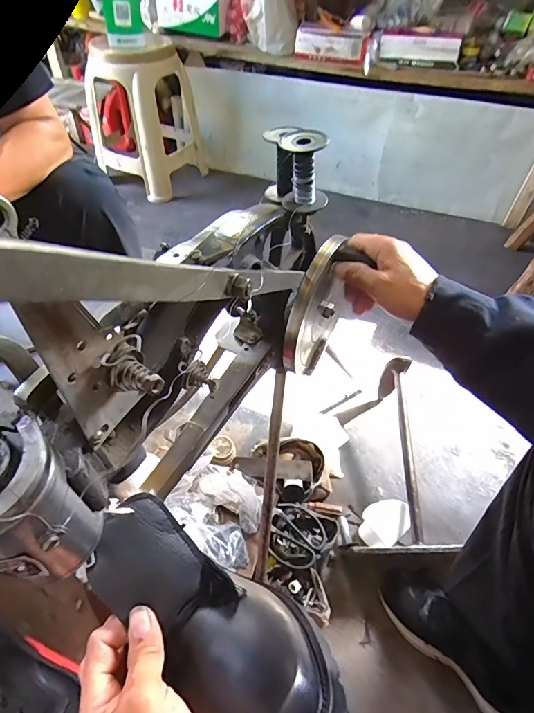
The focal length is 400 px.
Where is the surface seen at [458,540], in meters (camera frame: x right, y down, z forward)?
(0.355, 0.341, 0.749)

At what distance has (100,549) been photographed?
11.97 inches

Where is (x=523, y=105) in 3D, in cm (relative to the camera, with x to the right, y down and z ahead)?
(60.7, -59.2, 95.4)

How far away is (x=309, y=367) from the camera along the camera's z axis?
54.6cm

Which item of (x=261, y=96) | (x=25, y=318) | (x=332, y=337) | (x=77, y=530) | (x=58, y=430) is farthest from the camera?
(x=261, y=96)

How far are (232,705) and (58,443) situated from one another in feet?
0.72

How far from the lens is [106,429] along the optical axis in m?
0.23

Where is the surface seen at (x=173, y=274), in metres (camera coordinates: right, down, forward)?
(-0.051, -0.045, 0.223)

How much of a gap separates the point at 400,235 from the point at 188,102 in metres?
0.88

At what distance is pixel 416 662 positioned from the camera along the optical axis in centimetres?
63.0

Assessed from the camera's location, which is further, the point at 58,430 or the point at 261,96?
the point at 261,96

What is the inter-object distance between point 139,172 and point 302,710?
1.44 meters

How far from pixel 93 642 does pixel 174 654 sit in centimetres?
6.2

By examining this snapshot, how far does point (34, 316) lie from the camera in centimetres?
17.4

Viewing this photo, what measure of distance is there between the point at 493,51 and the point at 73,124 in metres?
1.36

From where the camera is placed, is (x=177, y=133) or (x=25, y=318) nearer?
(x=25, y=318)

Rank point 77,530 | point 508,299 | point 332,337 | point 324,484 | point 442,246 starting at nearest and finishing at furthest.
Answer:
point 77,530 < point 508,299 < point 324,484 < point 332,337 < point 442,246

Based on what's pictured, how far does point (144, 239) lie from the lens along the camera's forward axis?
1.37 m

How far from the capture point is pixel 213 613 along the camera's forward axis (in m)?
0.32

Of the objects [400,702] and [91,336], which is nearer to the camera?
[91,336]

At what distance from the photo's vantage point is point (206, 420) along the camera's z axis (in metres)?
0.40

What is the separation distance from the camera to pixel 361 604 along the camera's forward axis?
0.69 m

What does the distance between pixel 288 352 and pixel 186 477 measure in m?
0.33
